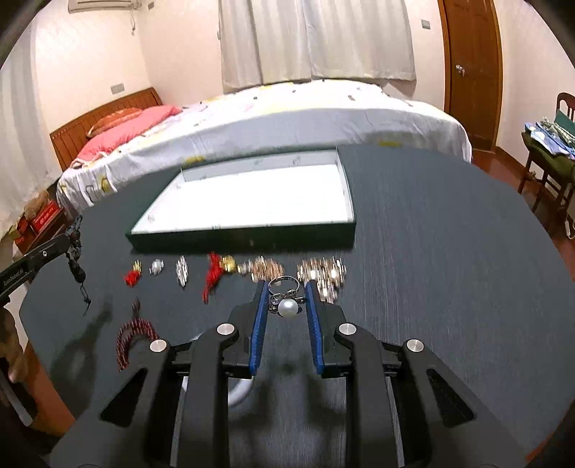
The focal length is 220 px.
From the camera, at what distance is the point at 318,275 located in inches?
8.11

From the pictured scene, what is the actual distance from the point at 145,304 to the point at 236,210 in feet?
0.61

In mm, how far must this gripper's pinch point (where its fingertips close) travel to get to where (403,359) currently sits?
81

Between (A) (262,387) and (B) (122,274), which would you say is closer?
(A) (262,387)

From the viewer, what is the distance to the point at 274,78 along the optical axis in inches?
60.49

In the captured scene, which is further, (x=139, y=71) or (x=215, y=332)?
(x=139, y=71)

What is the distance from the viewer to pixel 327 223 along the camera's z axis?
22.4 cm

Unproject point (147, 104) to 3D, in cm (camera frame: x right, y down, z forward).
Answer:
(-142.3, -129.3, 163.1)

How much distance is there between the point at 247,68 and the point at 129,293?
1.98 metres

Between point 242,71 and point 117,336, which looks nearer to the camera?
point 117,336

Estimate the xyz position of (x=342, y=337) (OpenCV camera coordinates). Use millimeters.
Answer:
(20, 38, 71)

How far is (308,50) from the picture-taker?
1360 millimetres

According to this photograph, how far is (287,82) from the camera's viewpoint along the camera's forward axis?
5.161ft

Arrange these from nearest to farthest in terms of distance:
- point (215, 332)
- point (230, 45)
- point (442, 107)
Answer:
1. point (215, 332)
2. point (230, 45)
3. point (442, 107)

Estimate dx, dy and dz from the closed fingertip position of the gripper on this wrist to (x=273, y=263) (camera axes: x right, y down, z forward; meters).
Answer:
(-0.016, -0.004, 0.103)

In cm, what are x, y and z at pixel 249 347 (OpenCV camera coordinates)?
(-1.3, 4.1, 7.0)

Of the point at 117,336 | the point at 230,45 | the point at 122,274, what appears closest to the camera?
the point at 117,336

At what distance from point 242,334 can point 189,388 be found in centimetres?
3.3

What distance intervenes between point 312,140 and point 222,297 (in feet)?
1.55

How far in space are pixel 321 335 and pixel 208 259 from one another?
0.701ft

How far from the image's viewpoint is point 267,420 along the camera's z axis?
0.12 m

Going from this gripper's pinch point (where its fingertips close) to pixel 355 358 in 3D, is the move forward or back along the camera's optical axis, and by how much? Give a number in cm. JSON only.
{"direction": "back", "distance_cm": 6.9}

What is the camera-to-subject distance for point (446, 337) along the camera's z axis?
0.14 metres

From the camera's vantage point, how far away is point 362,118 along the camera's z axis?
0.50m

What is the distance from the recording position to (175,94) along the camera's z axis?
174.4cm

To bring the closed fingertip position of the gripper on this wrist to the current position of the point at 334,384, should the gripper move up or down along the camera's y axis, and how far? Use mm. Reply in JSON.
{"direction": "down", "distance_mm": 79}

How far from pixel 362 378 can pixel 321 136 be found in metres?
0.57
